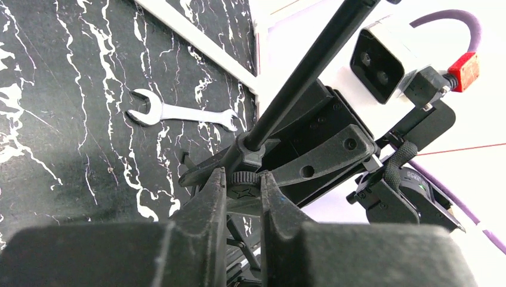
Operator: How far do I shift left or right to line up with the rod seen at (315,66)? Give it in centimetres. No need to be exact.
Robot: 3 cm right to line up with the rod seen at (315,66).
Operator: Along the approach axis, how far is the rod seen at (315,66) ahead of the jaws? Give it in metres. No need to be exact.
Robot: About 0.02 m.
